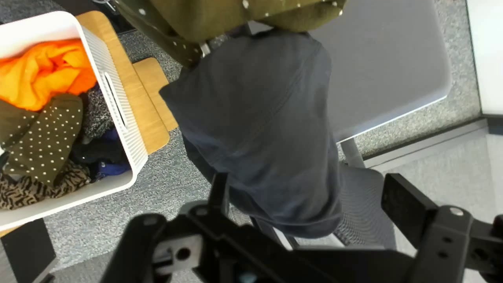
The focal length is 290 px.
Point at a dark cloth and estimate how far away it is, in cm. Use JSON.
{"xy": [267, 130], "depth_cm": 17.4}
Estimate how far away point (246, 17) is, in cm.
17.0
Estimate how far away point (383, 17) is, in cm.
61.3
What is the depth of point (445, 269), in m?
0.08
